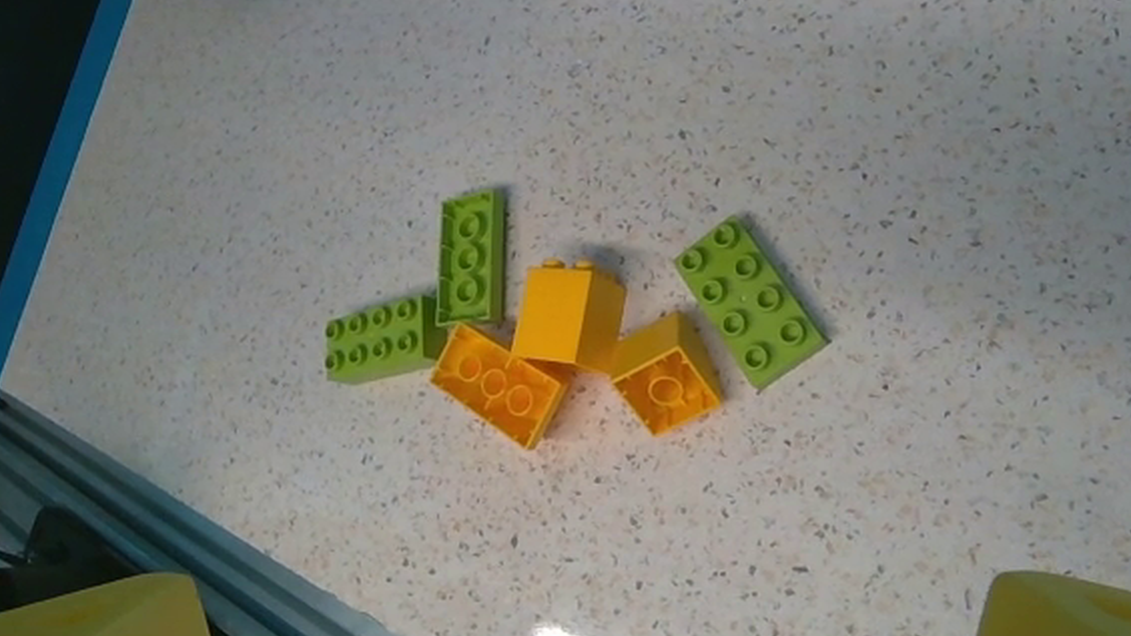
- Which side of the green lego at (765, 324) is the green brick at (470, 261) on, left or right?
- left
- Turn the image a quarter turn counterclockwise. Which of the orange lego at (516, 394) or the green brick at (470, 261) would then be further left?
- the green brick
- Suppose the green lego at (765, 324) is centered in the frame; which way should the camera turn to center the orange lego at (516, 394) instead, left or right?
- left
